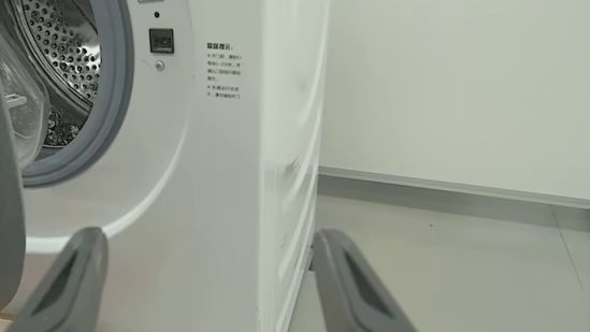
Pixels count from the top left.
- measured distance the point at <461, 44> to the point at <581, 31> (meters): 0.167
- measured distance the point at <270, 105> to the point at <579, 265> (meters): 0.742
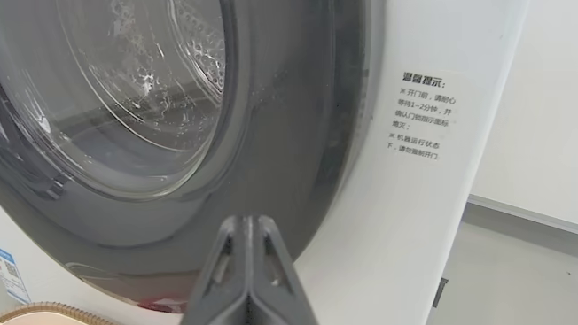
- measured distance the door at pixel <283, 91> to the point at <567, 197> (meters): 0.722
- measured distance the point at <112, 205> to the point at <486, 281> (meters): 0.641
